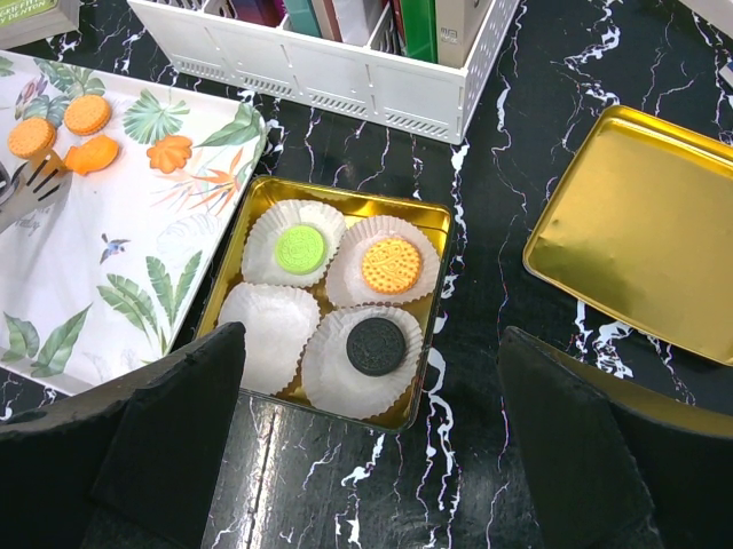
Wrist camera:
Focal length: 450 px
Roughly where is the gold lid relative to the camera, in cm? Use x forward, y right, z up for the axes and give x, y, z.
(36.1, 21.9, 3.1)
